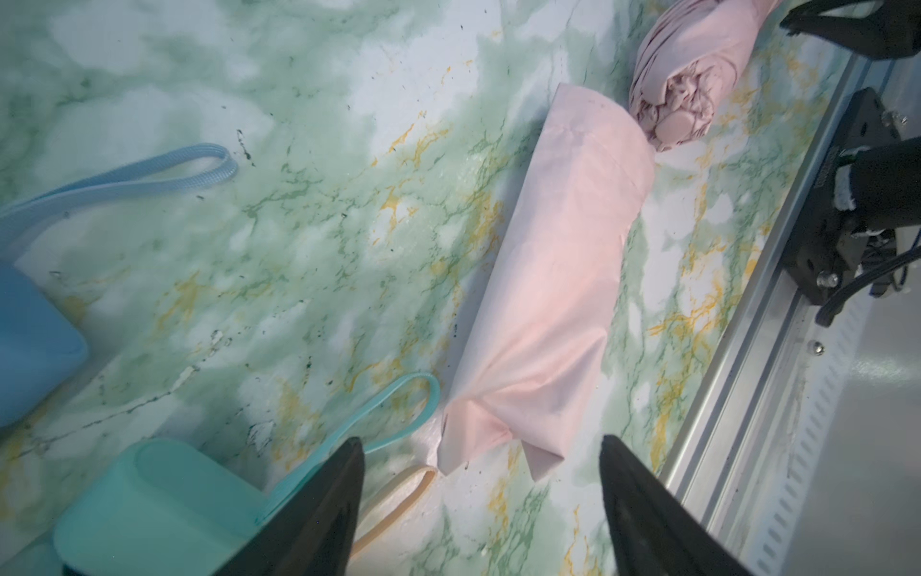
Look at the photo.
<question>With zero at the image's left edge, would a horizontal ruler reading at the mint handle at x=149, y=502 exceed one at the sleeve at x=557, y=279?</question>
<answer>no</answer>
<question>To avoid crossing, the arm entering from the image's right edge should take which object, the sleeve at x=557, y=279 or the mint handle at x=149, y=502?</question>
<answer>the sleeve</answer>
